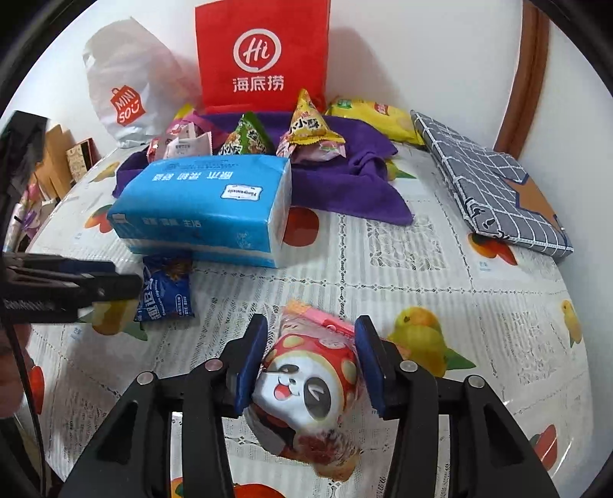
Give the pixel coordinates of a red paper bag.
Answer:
(261, 54)

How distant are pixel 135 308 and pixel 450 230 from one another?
0.998ft

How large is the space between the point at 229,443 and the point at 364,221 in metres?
0.21

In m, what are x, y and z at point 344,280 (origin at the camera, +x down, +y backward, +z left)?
(0.015, -0.181, -0.026)

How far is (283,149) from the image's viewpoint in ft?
0.84

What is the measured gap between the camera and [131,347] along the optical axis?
5.05 inches

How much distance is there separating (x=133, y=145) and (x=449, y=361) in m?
0.64

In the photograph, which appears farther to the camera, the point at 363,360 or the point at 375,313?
the point at 375,313

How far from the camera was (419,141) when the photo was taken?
1.163ft

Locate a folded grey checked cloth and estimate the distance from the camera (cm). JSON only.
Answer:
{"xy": [494, 188], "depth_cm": 27.0}

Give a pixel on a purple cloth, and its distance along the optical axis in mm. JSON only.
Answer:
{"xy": [345, 188], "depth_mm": 211}

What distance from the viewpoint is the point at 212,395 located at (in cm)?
6.1

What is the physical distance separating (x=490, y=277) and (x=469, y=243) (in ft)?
0.14

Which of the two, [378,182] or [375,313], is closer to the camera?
[375,313]

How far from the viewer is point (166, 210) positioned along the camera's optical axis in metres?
0.14

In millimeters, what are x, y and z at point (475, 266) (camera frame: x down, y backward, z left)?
(6, -192, -162)

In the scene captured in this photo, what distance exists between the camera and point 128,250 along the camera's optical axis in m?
0.19

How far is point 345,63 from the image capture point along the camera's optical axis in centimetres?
35.7

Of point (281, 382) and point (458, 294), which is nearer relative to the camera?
point (281, 382)

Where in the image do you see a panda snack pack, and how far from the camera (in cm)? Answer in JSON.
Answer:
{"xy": [310, 387], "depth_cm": 7.7}

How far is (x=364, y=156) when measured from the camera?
23.6 centimetres

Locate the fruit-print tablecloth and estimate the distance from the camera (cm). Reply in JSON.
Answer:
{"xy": [422, 268], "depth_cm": 19.1}

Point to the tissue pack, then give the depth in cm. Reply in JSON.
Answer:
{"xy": [207, 211], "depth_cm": 14.2}
